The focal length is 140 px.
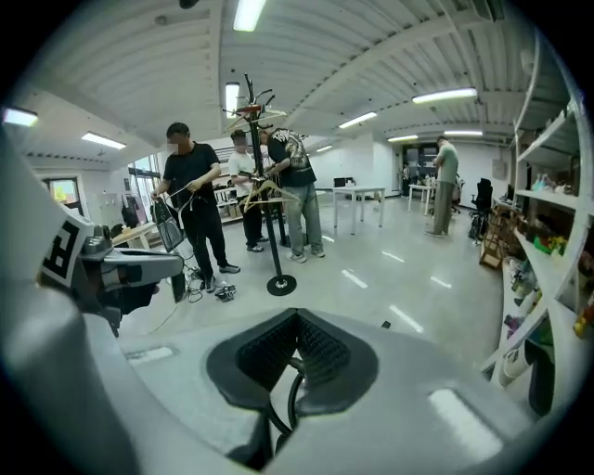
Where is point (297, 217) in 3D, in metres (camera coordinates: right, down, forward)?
(-0.005, -0.224, 1.463)

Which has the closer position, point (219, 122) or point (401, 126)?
point (219, 122)

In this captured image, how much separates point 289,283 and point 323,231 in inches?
56.79

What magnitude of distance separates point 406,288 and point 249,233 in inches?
81.04

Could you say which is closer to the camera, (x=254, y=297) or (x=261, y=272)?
(x=254, y=297)

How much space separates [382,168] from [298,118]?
3899 mm

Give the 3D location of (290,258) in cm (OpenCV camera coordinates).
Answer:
(-8.7, 24.4, 171.9)

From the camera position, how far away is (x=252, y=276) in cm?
149.1

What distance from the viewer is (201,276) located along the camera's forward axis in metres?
1.438

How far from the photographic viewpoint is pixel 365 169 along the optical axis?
4979mm

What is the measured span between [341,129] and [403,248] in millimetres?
4858

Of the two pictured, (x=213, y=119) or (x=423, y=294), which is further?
(x=213, y=119)

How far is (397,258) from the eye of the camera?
1.494 m

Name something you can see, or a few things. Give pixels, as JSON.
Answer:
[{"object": "hose", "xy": [291, 390]}]

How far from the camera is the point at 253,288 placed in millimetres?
1330

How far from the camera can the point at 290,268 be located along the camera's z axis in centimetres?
158.2

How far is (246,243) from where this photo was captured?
206.9 cm

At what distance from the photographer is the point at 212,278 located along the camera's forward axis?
1379 mm
